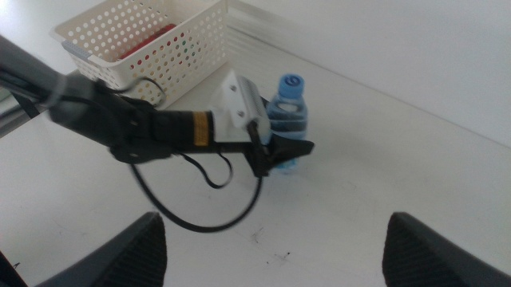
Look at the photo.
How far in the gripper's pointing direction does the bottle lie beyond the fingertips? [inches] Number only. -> 13.2
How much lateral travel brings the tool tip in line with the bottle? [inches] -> 1.2 right
